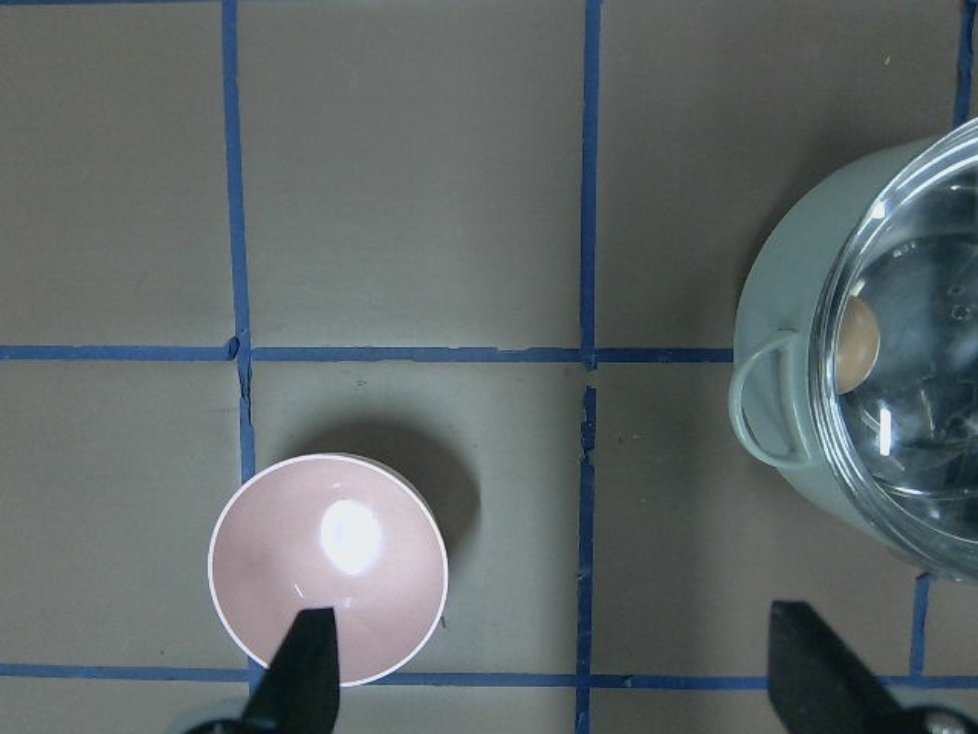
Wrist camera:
Left of the end effector or right of it, where's the pink bowl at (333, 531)?
Answer:
Left
For the fingers to point straight at the egg, how much horizontal and vertical travel is needed? [centimeters]
Answer:
20 cm right, 4 cm up
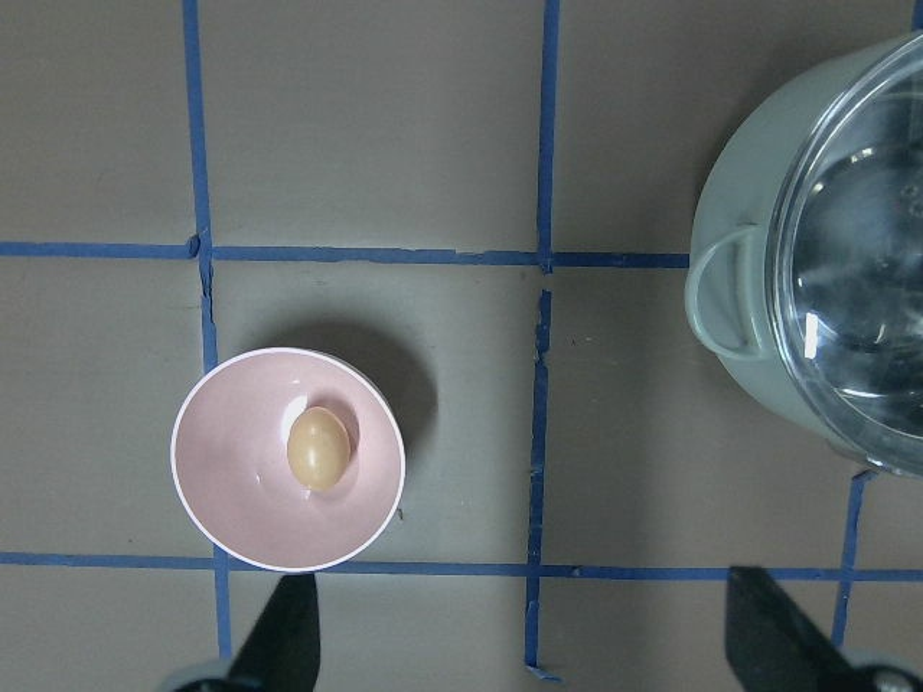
Left of the end effector or right of it, where's the egg?
Answer:
Left
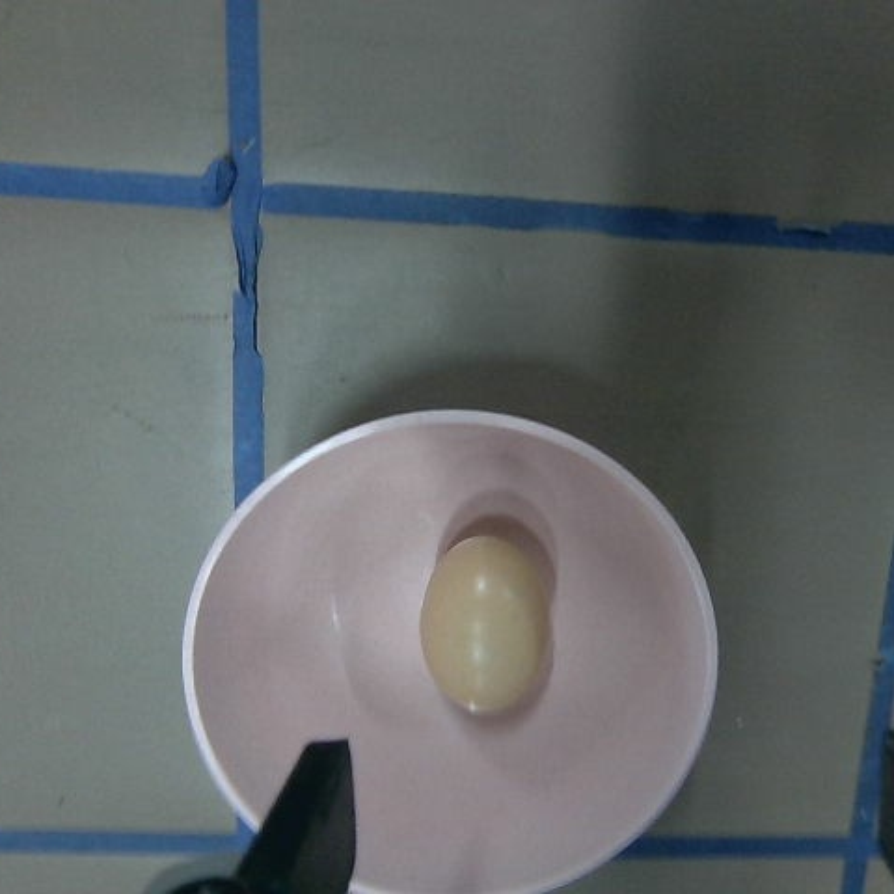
Left of the end effector or right of it, where's the egg?
Answer:
Left
